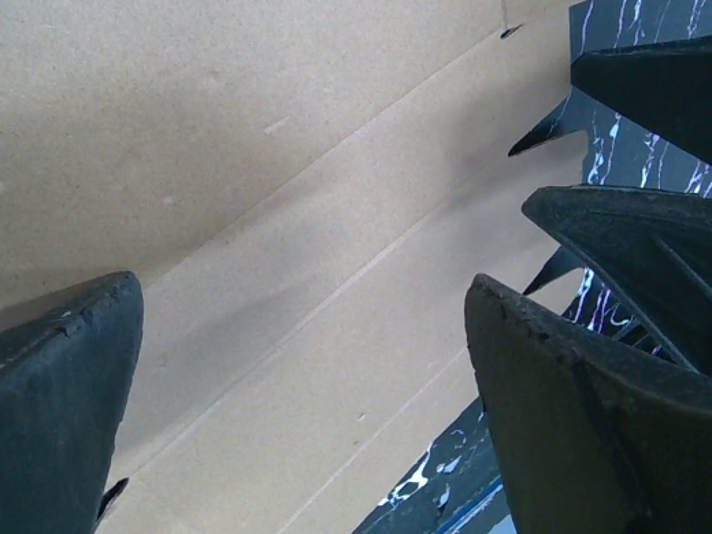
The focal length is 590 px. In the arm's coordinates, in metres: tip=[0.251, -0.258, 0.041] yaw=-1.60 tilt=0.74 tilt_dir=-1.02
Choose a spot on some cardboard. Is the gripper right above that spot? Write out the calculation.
Cardboard: at (181, 81)
Going straight down, the gripper lands at: (245, 239)
Error right in the image ≈ -0.014 m
Error up in the image ≈ 0.049 m
Image right, in the arm's axes = (cos(yaw), sin(yaw)) = (cos(-1.60), sin(-1.60)) = (-0.029, -1.000)
Image up, in the arm's axes = (-sin(yaw), cos(yaw)) = (1.000, -0.029)
Move = error right * image right + error up * image up = -0.014 * (-0.029, -1.000) + 0.049 * (1.000, -0.029) = (0.049, 0.013) m
Goal = tip + move = (0.251, -0.258) + (0.049, 0.013) = (0.300, -0.245) m
Distance to move = sqrt(0.049^2 + 0.013^2) = 0.051 m
Lined up (within 0.02 m)? 0.051 >= 0.02, so no
